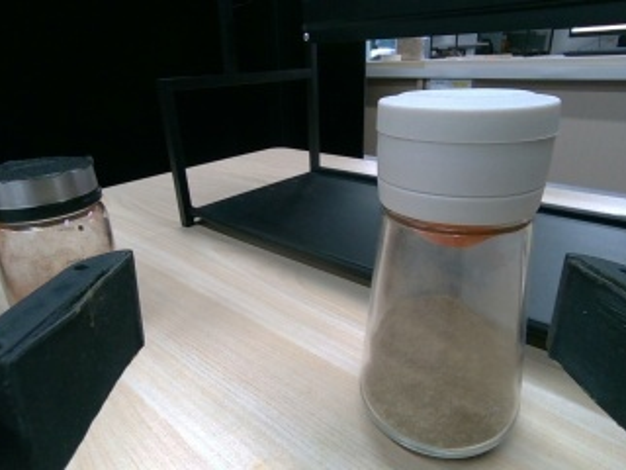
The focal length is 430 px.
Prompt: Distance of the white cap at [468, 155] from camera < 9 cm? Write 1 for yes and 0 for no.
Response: 0

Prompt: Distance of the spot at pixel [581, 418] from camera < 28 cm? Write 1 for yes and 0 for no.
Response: 1

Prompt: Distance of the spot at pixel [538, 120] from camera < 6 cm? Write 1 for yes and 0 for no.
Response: 0

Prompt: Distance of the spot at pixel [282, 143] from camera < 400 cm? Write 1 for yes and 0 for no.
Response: 1

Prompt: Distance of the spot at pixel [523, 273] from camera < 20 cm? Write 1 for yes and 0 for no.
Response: 1

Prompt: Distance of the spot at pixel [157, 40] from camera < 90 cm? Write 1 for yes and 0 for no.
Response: 0

